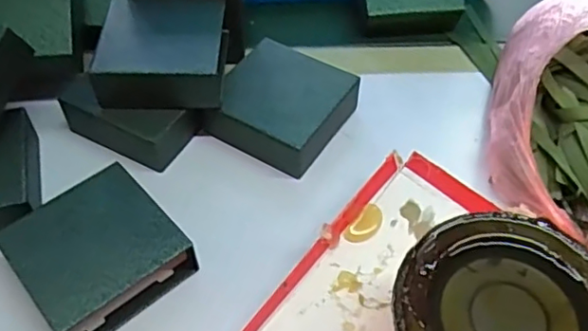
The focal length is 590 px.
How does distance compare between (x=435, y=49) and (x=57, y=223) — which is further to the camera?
(x=435, y=49)

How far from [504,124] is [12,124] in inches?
14.08

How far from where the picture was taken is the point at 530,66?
1.427 feet

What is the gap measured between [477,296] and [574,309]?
0.157 feet

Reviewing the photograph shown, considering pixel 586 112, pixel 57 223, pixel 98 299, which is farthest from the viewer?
pixel 586 112

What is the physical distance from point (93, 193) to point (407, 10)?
0.319 metres

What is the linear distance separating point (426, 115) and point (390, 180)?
114 millimetres

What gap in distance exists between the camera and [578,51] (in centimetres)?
45.5

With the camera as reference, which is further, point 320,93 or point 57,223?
point 320,93

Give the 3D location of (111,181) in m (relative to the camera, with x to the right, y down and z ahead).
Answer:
(-0.124, 0.011, 0.402)

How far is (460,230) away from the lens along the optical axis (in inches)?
12.65

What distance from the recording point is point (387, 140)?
490 mm

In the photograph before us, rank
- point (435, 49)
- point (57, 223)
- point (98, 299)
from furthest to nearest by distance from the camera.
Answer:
point (435, 49)
point (57, 223)
point (98, 299)

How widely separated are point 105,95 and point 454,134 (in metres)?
0.287

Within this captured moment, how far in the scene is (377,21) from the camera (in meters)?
0.541

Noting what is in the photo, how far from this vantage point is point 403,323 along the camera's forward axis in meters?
0.291

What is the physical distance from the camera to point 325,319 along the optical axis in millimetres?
367

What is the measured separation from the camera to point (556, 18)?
46.6 cm

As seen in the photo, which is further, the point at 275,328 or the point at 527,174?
the point at 527,174

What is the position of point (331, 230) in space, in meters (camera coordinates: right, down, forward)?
(0.024, 0.042, 0.383)

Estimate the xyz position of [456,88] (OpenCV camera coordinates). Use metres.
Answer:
(0.143, -0.068, 0.520)

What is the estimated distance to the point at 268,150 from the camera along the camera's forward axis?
0.437 meters

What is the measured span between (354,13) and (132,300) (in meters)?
0.348
